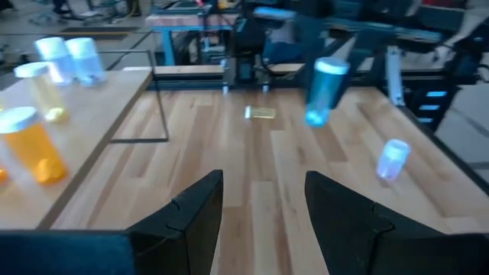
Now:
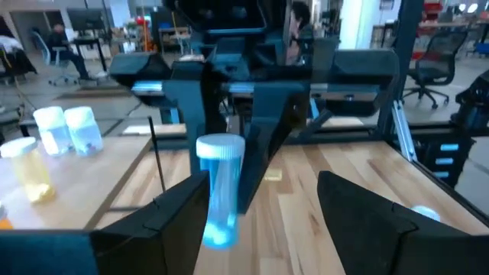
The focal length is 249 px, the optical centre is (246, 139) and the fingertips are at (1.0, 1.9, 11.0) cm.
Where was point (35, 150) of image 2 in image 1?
[46, 75]
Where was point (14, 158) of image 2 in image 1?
[30, 79]
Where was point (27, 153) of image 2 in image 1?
[40, 76]
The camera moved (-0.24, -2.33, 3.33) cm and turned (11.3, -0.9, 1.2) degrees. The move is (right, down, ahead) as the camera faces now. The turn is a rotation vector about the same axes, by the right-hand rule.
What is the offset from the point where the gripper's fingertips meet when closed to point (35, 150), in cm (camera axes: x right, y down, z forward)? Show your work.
Match in image 1: (46, 75)
Lens distortion: small
With the camera's turn undone = (46, 75) rotated by (-11.3, 0.9, -1.2) degrees = (57, 130)
Shift in x = 57 − 35 = 22 px
Pixels from centre = 57 − 246 = -189 px
Depth = (focal length × move right − pixels from centre × move ahead) ÷ shift = (249 × (-0.24) − (-189) × 3.33) ÷ 22 = (-59.76 − (-629.37)) ÷ 22 = 569.61 ÷ 22 = 25.9 cm
Right of the camera ≈ -22.3 cm
Down from the camera ≈ 1.2 cm
From the fingertips = (right, down, depth) − fingertips = (-22.3, 1.2, 25.9) − (1.0, 1.9, 11.0) = (-23.3, -0.7, 14.9) cm
Between the fingers? no
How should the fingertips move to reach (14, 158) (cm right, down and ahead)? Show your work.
Match in image 1: (30, 79)
Lens distortion: small
With the camera's turn undone = (30, 79) rotated by (-11.3, 0.9, -1.2) degrees = (41, 134)
Shift in x = 41 − 14 = 27 px
Pixels from centre = 41 − 246 = -205 px
Depth = (focal length × move right − pixels from centre × move ahead) ÷ shift = (249 × (-0.24) − (-205) × 3.33) ÷ 27 = (-59.76 − (-682.65)) ÷ 27 = 622.89 ÷ 27 = 23.1 cm
Right of the camera ≈ -21.8 cm
Down from the camera ≈ 1.8 cm
From the fingertips = (right, down, depth) − fingertips = (-21.8, 1.8, 23.1) − (1.0, 1.9, 11.0) = (-22.8, -0.1, 12.1) cm
Between the fingers? no
